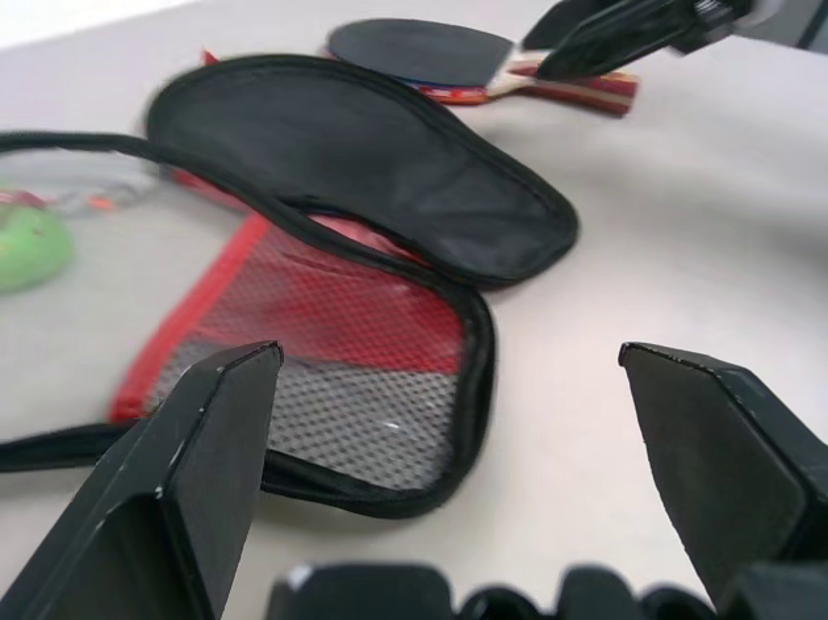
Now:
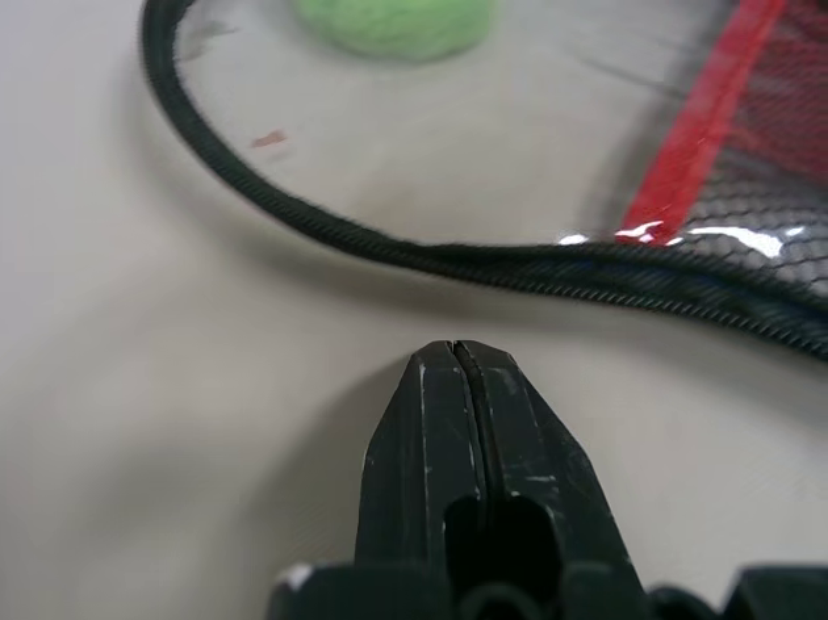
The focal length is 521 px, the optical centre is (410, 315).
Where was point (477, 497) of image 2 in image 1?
on the gripper
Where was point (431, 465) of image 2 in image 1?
on the gripper
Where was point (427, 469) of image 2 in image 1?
on the gripper
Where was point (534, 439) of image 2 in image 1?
on the gripper
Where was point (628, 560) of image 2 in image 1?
on the gripper
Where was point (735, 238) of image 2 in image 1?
hidden
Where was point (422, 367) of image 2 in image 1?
on the gripper
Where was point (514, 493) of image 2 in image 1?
on the gripper
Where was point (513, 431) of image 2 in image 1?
on the gripper
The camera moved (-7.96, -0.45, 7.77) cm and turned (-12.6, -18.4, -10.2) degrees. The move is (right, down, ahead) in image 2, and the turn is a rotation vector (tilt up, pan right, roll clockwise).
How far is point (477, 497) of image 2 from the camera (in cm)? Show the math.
Match in image 1: it moves with the camera, so can't triangulate
Estimated depth ≈ 5.9 cm
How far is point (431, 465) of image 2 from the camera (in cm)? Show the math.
Match in image 1: it moves with the camera, so can't triangulate
Estimated depth ≈ 6.1 cm
